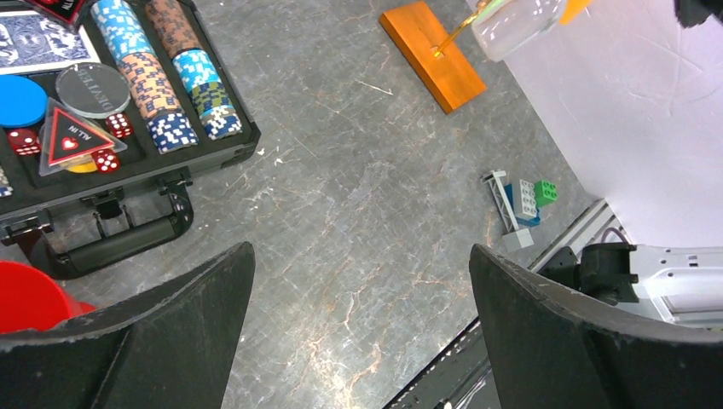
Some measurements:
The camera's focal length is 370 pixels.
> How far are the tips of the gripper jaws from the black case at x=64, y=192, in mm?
about 317 millimetres
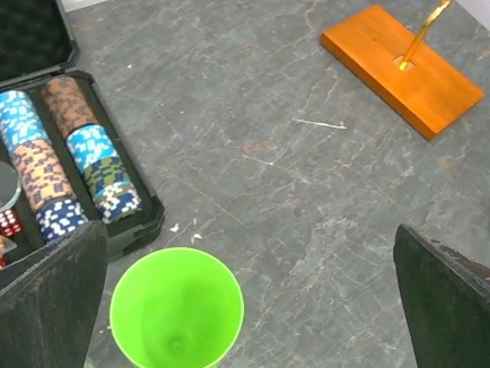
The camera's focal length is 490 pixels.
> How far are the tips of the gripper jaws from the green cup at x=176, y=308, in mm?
about 257 millimetres
